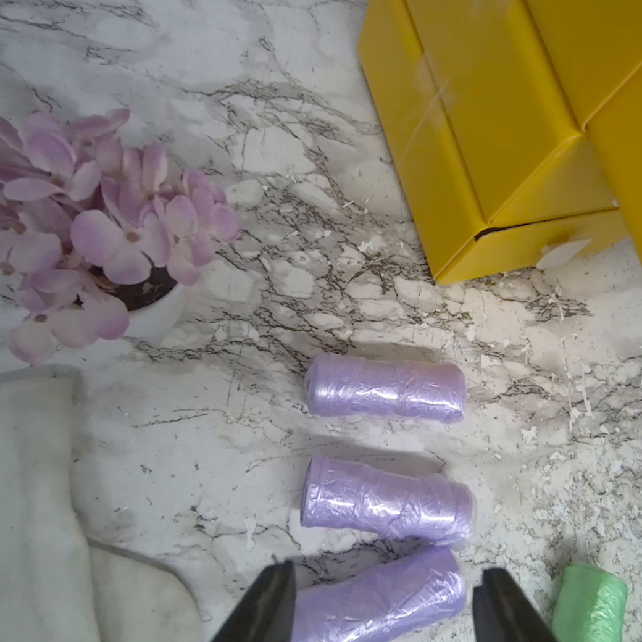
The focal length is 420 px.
Q: how far are the fingertips from the purple roll at (x=379, y=610) in millimeters? Answer in JSON. Answer: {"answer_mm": 147}
